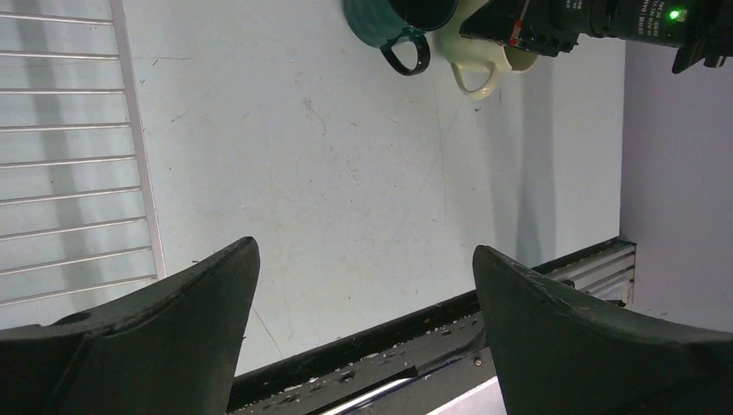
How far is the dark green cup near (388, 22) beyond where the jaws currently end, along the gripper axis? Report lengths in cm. 26.6 cm.
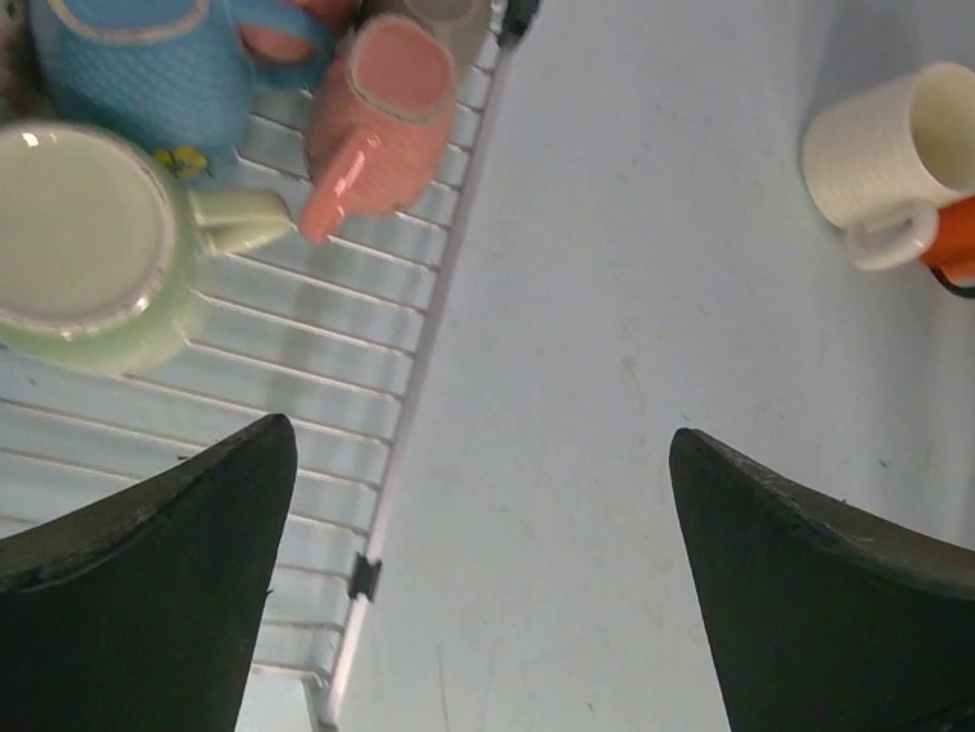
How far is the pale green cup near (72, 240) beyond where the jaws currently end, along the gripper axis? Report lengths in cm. 9.3 cm.
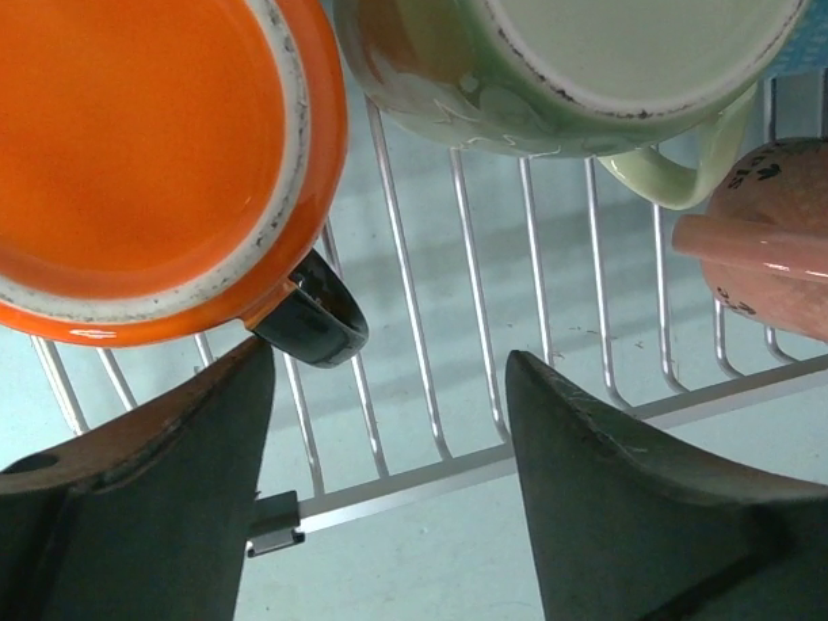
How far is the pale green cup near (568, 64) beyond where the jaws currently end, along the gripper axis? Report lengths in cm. 1.3 cm.
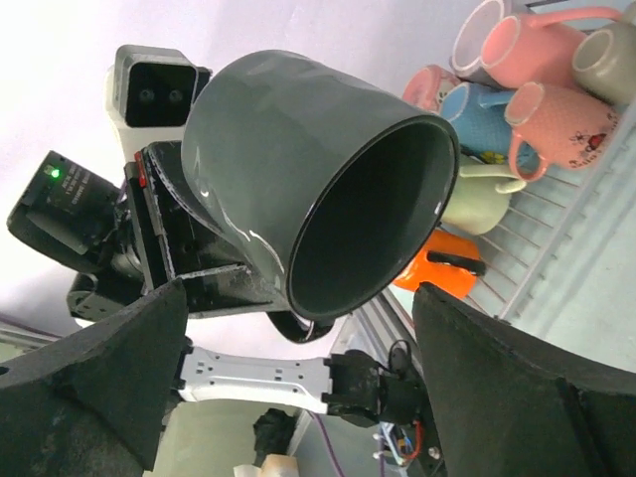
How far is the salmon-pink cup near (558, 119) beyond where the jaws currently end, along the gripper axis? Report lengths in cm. 25.1 cm.
